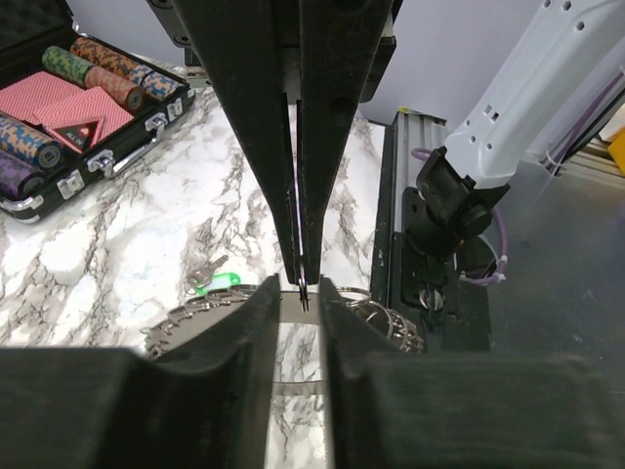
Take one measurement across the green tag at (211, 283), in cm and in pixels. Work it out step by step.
Actual size ≈ 4.9 cm
Edges: (194, 289), (238, 276)
Size in pixels = √((238 − 194)² + (289 − 276)²) = 46 px
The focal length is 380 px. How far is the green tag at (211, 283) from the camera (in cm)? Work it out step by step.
Depth = focal length × actual size / size in pixels = 380 × 4.9 / 46 = 40.5 cm
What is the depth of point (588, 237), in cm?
60.1
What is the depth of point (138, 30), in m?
0.656
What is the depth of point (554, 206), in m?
0.630
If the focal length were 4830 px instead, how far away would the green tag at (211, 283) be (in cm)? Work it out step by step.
Depth = focal length × actual size / size in pixels = 4830 × 4.9 / 46 = 514.5 cm
